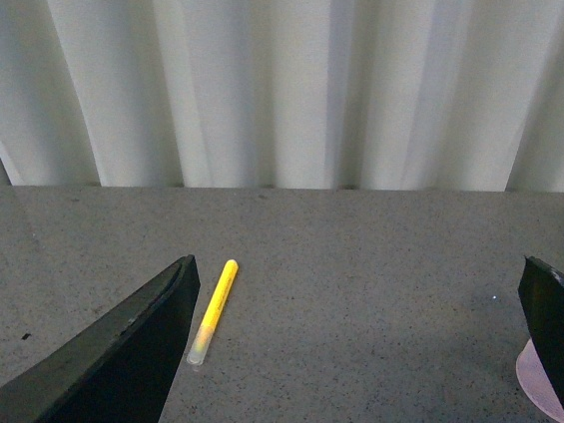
finger alignment to the yellow pen (millimeters): left 117, down 245
the yellow pen along-axis offset from the gripper tips (millimeters): 219
